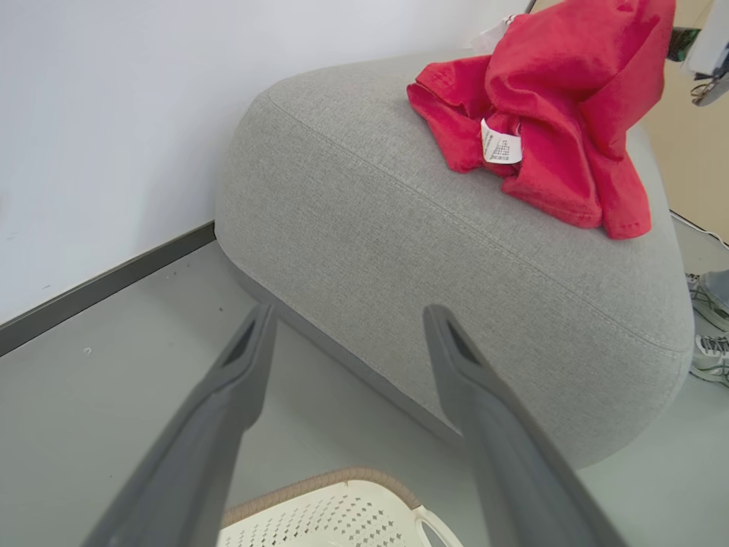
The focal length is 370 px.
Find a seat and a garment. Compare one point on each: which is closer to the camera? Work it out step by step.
Seat: at (441, 251), depth: about 33.8 cm
Garment: at (555, 114), depth: about 29.8 cm
Comparison: 29.8 < 33.8
Closer to the camera: garment
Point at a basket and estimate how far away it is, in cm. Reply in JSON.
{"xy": [327, 516], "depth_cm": 32.8}
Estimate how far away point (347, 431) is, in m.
0.50
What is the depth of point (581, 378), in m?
0.32
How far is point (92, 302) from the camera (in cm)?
50.6
